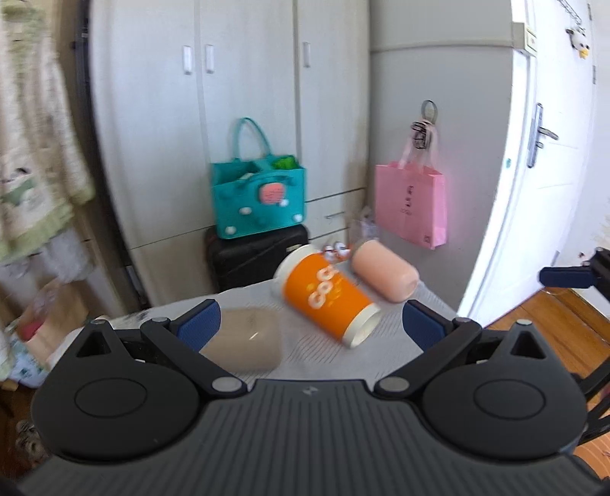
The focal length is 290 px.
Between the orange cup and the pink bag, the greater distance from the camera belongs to the pink bag.
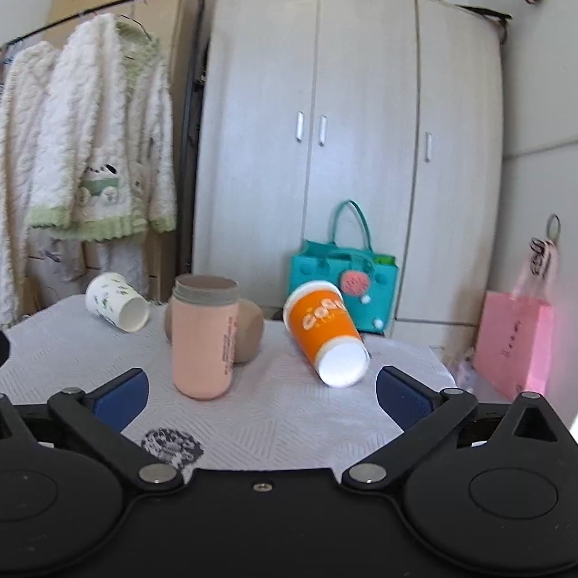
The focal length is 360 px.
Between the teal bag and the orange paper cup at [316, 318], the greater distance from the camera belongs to the teal bag.
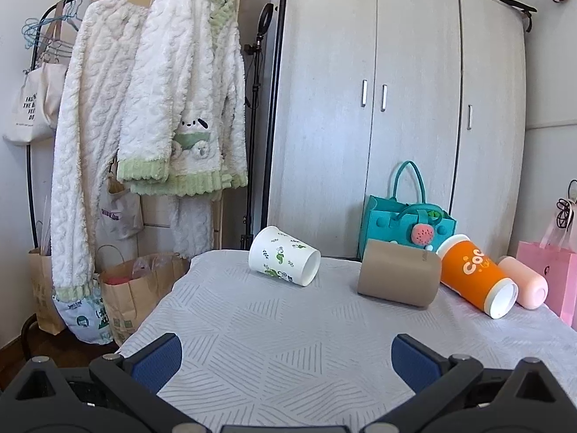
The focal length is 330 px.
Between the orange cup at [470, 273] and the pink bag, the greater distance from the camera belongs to the pink bag.
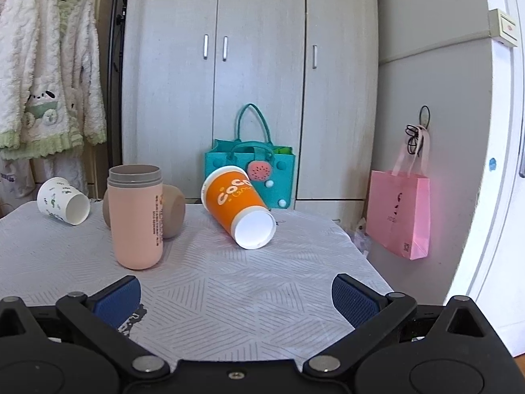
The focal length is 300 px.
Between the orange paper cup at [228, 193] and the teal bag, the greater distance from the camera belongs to the teal bag.
